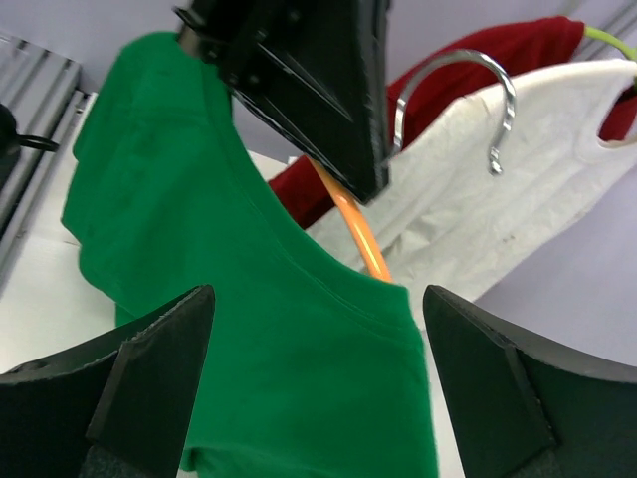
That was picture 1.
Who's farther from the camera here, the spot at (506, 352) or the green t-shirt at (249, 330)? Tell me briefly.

Farther: the green t-shirt at (249, 330)

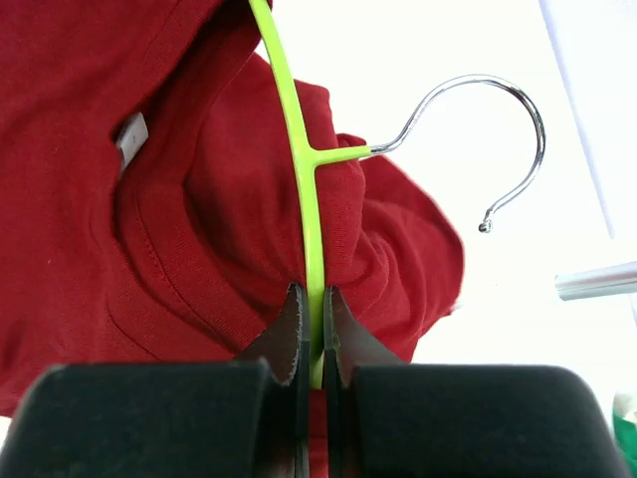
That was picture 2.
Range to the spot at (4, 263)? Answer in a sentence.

It's roughly 14.8 cm from the lens.

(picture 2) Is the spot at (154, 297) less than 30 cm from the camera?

Yep.

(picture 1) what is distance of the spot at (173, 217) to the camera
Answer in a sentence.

The spot at (173, 217) sits about 26.1 cm away.

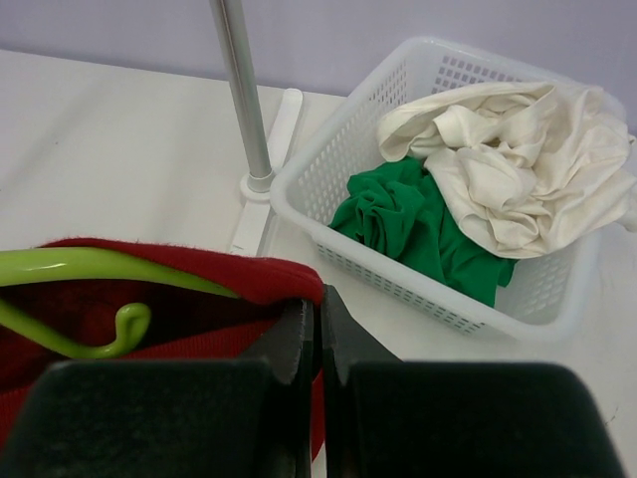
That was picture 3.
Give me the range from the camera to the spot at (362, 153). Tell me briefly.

44.8 cm from the camera.

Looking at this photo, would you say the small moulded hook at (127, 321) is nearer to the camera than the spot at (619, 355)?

Yep.

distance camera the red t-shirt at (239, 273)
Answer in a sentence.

It's about 12.2 cm away.

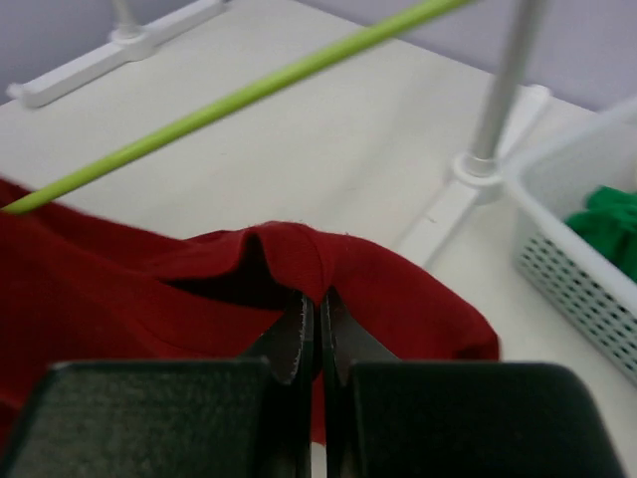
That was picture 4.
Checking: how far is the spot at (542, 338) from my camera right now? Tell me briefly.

31.8 cm from the camera.

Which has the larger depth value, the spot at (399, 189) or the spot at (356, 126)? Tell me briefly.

The spot at (356, 126), I'd say.

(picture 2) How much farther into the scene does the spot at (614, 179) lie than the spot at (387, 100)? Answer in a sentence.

I'd say 14.9 cm.

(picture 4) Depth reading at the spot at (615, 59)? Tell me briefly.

45.5 cm or so.

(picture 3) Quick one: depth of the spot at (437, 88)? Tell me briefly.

Around 52.0 cm.

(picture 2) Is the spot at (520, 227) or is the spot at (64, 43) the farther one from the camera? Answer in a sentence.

The spot at (520, 227) is more distant.

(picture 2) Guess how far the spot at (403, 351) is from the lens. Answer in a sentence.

It's 17.6 cm away.

